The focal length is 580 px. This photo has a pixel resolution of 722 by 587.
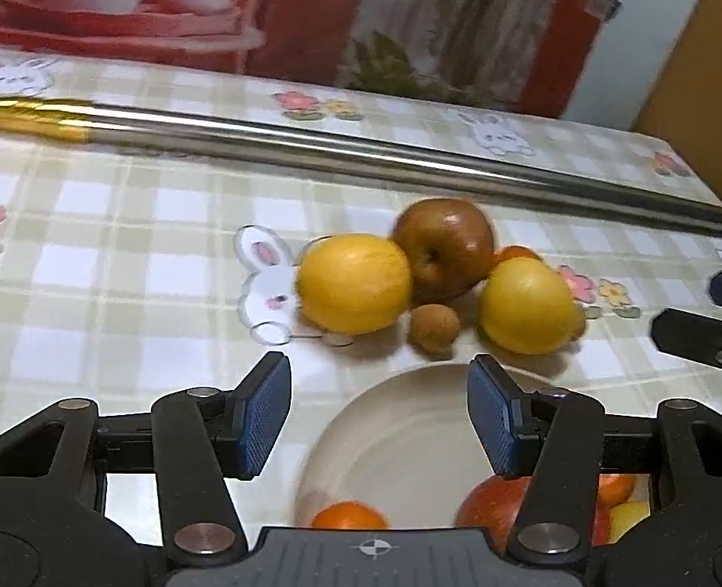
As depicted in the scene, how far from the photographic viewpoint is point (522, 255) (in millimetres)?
385

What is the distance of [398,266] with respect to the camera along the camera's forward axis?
1.030 feet

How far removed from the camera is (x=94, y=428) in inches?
3.65

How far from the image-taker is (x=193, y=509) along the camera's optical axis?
0.230ft

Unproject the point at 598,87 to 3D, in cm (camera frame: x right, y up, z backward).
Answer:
(51.7, 43.9, -113.6)

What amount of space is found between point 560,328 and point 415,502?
0.14 metres

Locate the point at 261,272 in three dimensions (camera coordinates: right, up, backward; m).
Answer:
(-0.060, 0.012, -0.348)

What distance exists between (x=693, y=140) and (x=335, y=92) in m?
0.51

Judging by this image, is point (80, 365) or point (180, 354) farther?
point (180, 354)

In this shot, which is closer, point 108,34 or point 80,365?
point 80,365

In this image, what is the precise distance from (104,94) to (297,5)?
1.099 feet

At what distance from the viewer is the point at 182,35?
64.8 centimetres

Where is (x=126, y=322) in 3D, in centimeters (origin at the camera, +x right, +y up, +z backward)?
(-12.5, -1.7, -29.3)

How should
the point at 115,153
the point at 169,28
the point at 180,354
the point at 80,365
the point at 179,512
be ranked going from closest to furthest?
1. the point at 179,512
2. the point at 80,365
3. the point at 180,354
4. the point at 115,153
5. the point at 169,28

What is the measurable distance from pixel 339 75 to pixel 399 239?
19.47 inches

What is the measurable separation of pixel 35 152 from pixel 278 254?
0.19 m

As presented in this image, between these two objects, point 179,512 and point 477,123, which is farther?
point 477,123

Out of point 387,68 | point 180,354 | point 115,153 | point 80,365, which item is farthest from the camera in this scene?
point 387,68

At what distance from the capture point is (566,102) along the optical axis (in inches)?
34.33

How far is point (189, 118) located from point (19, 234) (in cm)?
14.9

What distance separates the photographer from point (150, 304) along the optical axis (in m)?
0.31

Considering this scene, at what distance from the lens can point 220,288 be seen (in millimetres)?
330

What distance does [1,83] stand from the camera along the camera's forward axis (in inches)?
15.96
